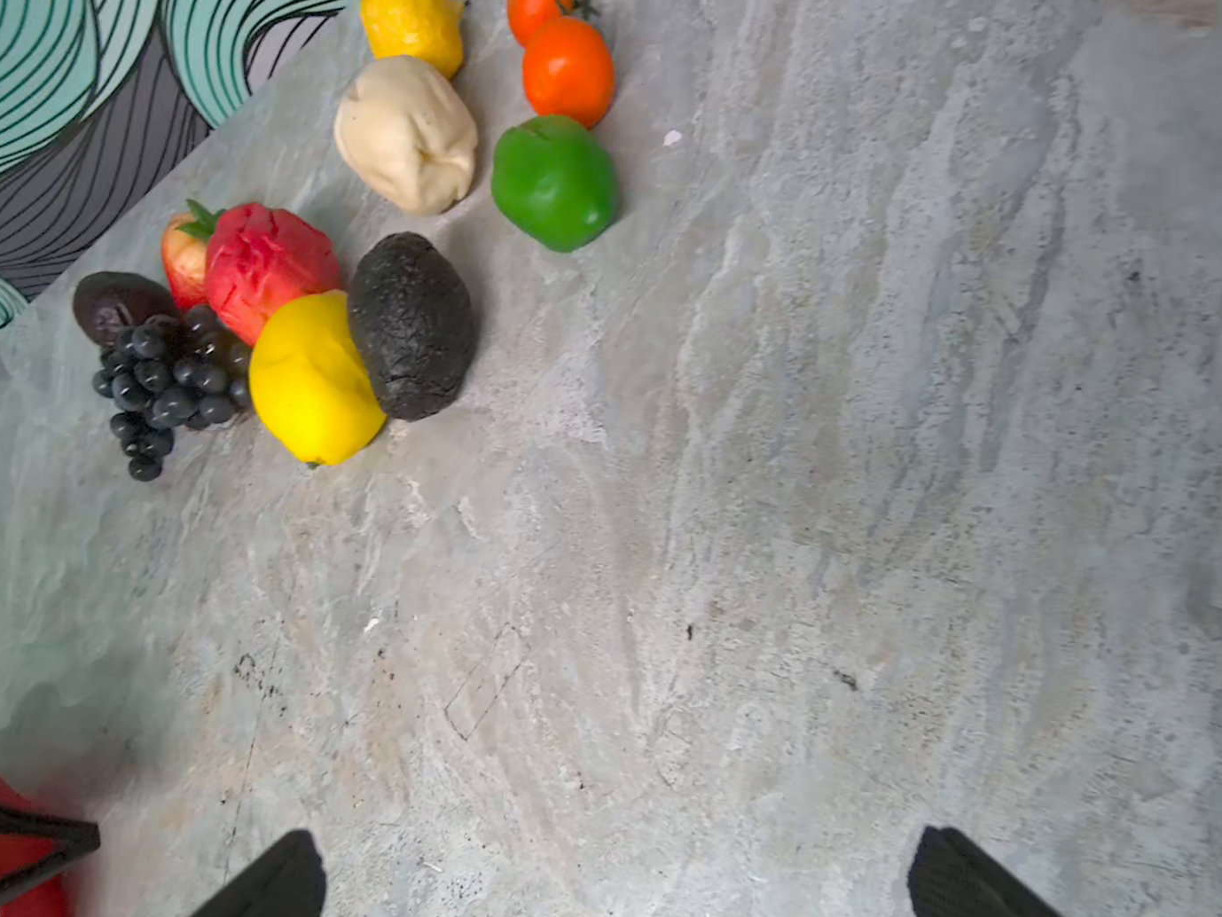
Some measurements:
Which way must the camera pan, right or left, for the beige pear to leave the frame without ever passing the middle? Right.
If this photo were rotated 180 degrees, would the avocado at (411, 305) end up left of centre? No.
